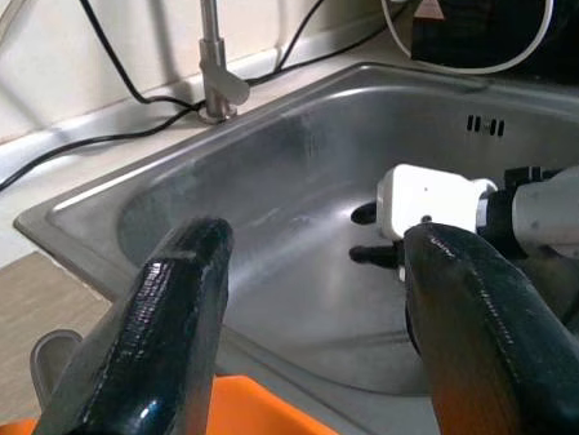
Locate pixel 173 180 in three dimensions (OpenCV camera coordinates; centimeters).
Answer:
(-11.4, -3.6, 50.7)

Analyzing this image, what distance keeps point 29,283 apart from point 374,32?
69.1 cm

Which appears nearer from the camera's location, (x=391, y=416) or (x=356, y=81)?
(x=391, y=416)

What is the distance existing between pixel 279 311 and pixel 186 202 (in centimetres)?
16.3

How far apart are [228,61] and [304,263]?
0.279 meters

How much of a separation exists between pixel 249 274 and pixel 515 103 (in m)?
0.373

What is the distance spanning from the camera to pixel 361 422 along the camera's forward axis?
0.253 metres

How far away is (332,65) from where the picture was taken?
751mm

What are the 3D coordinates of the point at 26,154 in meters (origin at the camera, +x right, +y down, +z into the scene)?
(-0.250, -0.060, 0.482)

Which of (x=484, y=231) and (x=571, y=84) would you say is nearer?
(x=484, y=231)

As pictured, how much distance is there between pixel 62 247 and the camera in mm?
387

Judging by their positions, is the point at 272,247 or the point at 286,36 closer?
the point at 272,247

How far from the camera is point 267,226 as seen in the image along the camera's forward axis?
0.646 metres

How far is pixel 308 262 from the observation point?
2.174ft

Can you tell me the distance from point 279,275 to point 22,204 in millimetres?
304

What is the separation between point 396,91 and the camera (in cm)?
67.9

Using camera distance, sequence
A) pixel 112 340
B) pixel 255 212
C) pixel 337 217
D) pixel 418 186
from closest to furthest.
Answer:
pixel 112 340 < pixel 418 186 < pixel 255 212 < pixel 337 217

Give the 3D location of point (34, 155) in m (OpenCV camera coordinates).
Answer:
(-0.245, -0.059, 0.487)

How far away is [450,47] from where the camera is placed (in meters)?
0.703

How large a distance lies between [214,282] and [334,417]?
19.6 centimetres

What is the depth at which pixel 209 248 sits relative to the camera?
0.085m

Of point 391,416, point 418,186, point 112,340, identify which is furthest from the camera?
point 418,186

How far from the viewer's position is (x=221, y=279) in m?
0.092
